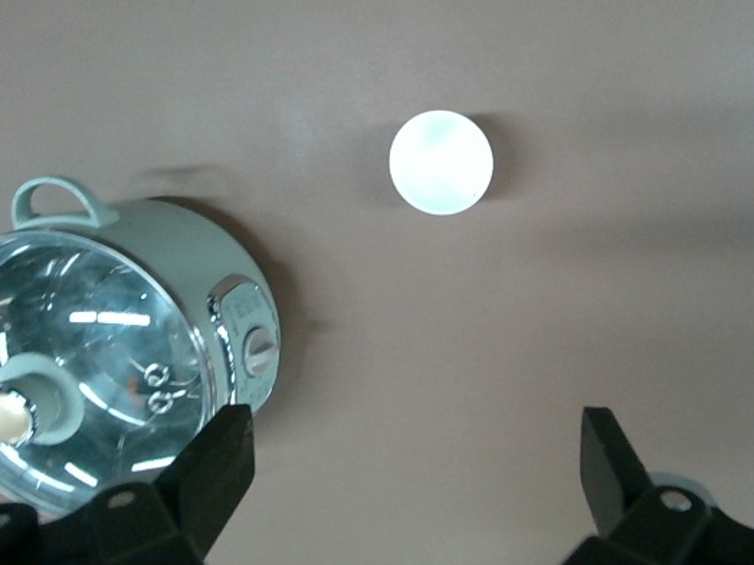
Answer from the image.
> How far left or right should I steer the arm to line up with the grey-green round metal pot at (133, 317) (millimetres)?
left 272
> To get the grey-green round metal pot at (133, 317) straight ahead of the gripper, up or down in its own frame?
down
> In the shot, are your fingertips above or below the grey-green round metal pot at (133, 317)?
below
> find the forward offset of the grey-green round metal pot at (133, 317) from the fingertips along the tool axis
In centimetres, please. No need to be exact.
32
